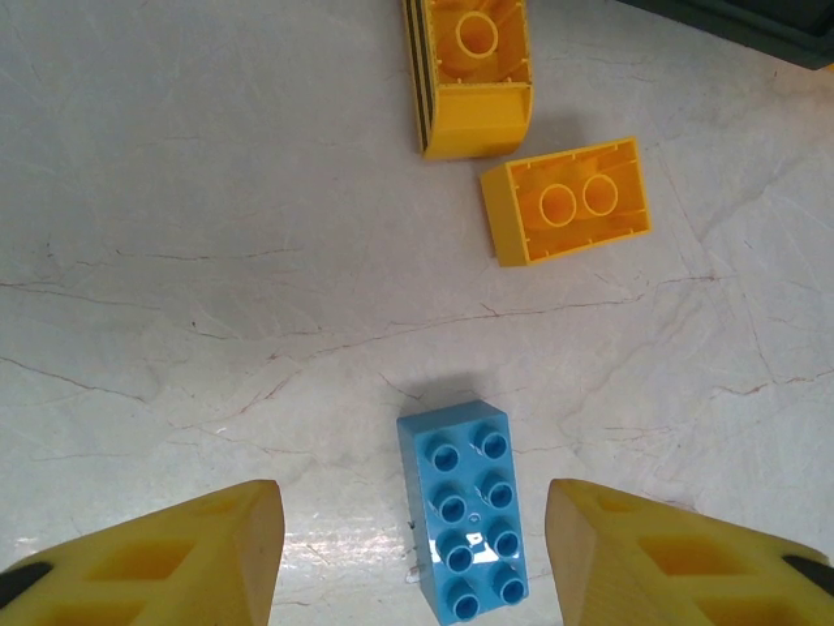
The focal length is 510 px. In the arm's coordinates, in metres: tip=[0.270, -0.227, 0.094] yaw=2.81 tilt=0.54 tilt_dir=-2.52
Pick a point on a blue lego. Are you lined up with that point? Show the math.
Blue lego: pixel (456, 449)
Spot straight below the gripper: (334, 419)
Offset right in the image ≈ 0.032 m
Offset up in the image ≈ -0.006 m
Image right, in the arm's axes = (cos(yaw), sin(yaw)) = (cos(2.81), sin(2.81)) = (-0.946, 0.326)
Image up, in the arm's axes = (-sin(yaw), cos(yaw)) = (-0.326, -0.946)
Move = offset right · image right + offset up · image up = 0.032 · (-0.946, 0.326) + (-0.006) · (-0.326, -0.946) = (-0.028, 0.016) m
Goal = tip + move = (0.270, -0.227) + (-0.028, 0.016) = (0.242, -0.211) m
Distance to move = √((-0.028)² + 0.016²) = 0.032 m
Lined up (within 0.02 m)? 0.032 ≥ 0.02, so no
